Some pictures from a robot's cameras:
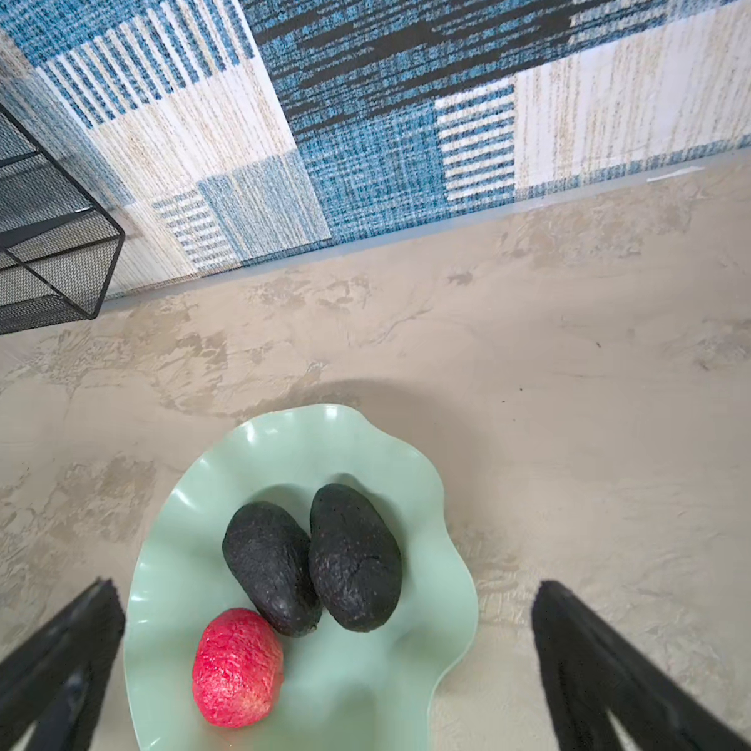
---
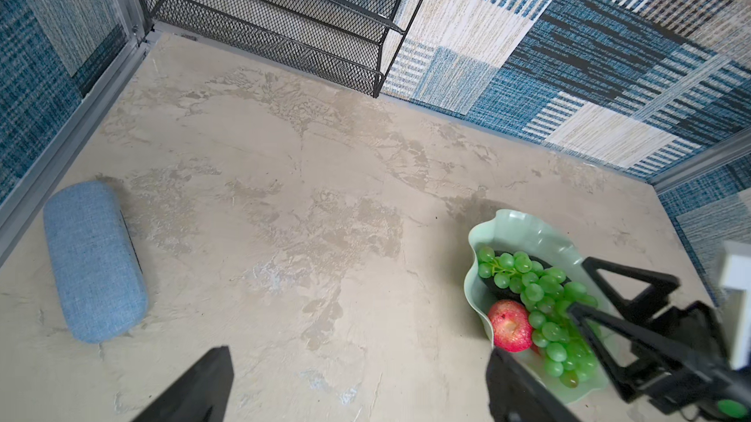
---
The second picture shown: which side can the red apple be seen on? Right
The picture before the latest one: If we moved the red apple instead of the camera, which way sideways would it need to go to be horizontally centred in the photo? Right
